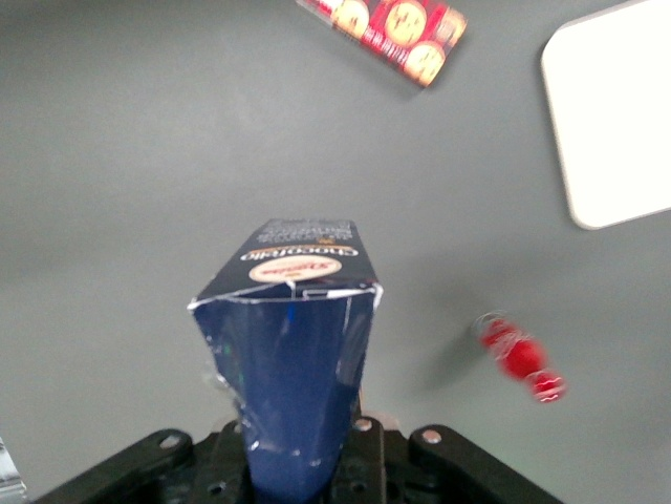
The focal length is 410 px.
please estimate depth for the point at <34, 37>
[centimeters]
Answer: It's roughly 51.8 centimeters from the lens.
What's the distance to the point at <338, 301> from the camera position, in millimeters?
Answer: I'd say 81 millimeters.
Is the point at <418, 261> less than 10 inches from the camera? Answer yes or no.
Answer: No.
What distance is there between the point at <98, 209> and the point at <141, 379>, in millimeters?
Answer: About 256 millimeters, straight-line.
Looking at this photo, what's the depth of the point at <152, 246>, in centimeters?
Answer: Approximately 57.1 centimeters.
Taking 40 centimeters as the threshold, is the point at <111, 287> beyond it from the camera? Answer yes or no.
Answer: Yes.
